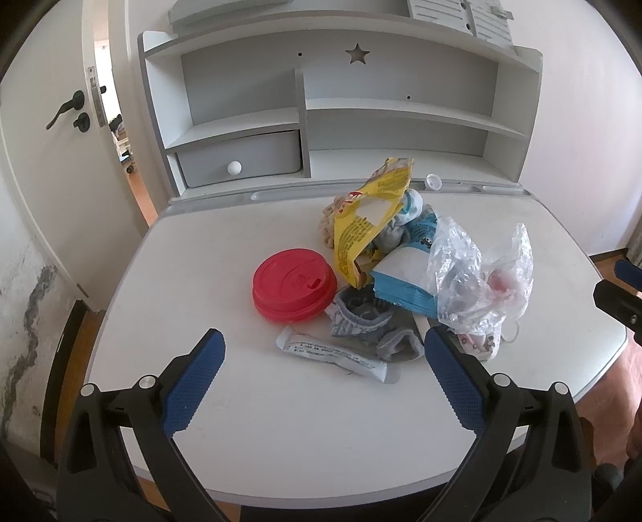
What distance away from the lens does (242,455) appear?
133mm

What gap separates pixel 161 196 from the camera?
54.5 centimetres

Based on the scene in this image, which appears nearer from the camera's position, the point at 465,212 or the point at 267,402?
the point at 267,402

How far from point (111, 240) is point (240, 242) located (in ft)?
1.51

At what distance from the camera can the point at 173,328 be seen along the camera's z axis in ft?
0.69

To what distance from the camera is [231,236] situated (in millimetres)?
307

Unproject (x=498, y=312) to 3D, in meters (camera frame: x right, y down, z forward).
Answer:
(0.140, 0.041, 0.156)

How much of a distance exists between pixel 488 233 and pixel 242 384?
14.00 inches

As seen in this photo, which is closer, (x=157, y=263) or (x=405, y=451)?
(x=405, y=451)

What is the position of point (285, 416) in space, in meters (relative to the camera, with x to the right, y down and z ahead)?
(-0.027, 0.116, 0.158)

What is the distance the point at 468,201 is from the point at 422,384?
319 mm

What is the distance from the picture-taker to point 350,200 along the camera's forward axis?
192mm

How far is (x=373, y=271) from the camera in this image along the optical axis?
178mm

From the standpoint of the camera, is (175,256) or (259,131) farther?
(259,131)

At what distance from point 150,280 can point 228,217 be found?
0.14m

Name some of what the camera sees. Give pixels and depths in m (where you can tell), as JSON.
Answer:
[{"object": "red cup lid", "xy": [293, 290], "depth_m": 0.210}, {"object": "yellow snack bag", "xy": [369, 216], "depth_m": 0.172}, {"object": "white sachet", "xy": [333, 353], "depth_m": 0.186}, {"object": "blue-white packet", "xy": [405, 277], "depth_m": 0.164}, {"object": "clear plastic bag", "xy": [481, 281]}, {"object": "small drawer", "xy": [240, 160], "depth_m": 0.384}]

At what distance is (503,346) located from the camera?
180 millimetres

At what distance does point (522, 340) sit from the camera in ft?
0.59
